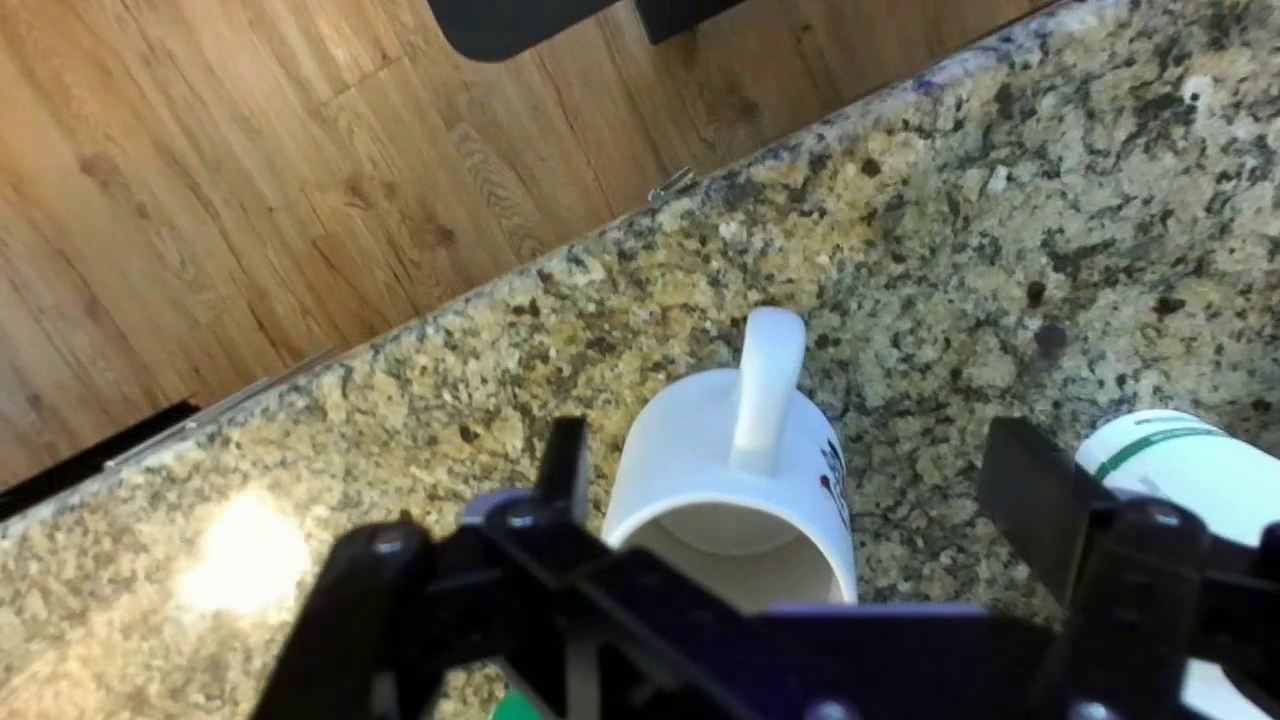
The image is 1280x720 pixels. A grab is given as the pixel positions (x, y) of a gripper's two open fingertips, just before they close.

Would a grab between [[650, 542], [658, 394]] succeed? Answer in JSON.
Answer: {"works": true}

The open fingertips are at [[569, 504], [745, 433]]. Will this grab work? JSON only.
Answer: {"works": false, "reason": "finger_hits_object"}

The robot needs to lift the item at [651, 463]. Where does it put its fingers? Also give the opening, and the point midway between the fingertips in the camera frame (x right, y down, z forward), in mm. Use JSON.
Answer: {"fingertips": [[798, 570], [835, 426]], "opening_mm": 58, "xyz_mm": [59, 49, 255]}

